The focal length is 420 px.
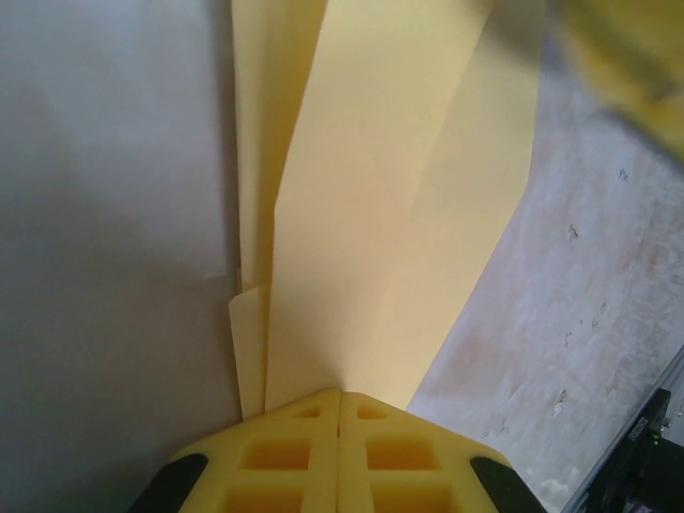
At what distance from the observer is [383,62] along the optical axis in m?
0.08

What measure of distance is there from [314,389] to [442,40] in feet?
0.26

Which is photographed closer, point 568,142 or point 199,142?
point 199,142

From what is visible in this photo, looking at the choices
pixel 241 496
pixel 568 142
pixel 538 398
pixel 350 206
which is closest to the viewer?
pixel 241 496

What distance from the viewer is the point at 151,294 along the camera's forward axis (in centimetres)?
6.2

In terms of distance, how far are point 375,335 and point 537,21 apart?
94 mm

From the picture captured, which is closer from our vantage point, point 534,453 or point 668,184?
point 534,453

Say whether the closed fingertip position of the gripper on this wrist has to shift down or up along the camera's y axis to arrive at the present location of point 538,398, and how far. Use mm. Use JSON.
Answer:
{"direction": "down", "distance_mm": 27}

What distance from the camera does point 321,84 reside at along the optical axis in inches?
2.77

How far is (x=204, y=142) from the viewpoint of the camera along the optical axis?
6.2cm

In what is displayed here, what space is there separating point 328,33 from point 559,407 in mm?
214

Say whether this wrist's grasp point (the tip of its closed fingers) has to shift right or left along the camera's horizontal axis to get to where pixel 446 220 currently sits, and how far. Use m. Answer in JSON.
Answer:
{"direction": "right", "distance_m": 0.027}

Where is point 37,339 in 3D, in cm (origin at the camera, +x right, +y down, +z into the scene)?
(-3.8, 1.0, 5.3)

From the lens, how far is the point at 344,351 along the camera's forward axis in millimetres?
92

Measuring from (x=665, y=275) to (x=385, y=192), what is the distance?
325mm

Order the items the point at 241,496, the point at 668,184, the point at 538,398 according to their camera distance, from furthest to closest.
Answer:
the point at 668,184
the point at 538,398
the point at 241,496

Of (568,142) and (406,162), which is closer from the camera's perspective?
(406,162)

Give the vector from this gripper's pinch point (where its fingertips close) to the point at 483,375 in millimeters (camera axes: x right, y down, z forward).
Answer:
(50, 5, 50)

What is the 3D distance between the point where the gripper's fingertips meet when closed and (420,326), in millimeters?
32

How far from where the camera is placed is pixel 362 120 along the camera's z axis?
0.259 feet

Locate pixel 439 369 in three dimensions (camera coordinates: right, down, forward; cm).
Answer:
(3.1, 3.2, 12.3)

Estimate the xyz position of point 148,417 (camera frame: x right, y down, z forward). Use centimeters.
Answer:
(-3.0, 2.5, 6.6)

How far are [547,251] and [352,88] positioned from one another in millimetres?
112

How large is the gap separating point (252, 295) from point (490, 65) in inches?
3.19

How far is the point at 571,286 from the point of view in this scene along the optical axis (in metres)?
0.18

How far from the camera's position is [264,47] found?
6.2 cm

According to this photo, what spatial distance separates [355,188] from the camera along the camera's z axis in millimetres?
82
